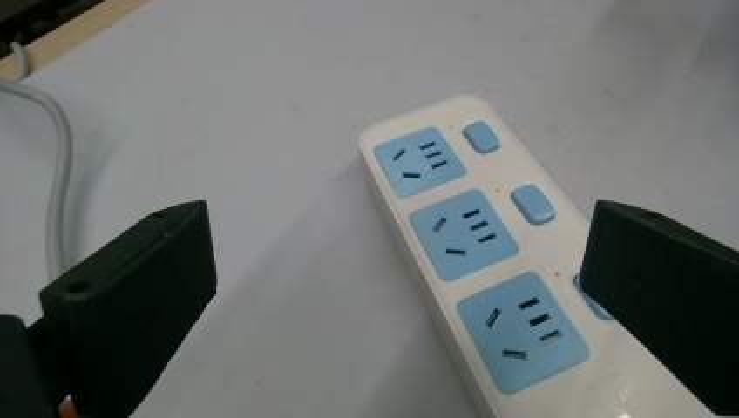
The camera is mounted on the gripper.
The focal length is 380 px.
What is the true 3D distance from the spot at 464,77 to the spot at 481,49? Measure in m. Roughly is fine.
0.03
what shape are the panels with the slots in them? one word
square
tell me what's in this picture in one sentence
a white power strip with blue sockets and switches sits on a pale tabletop between two dark gripper fingers, with a light cable off to the left.
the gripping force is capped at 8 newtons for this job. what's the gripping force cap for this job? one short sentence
the gripping force is capped at 8 newtons.
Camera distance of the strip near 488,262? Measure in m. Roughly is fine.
0.15
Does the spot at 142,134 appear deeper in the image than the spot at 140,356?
yes
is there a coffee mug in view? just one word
no
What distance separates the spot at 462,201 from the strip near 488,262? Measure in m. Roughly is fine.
0.03
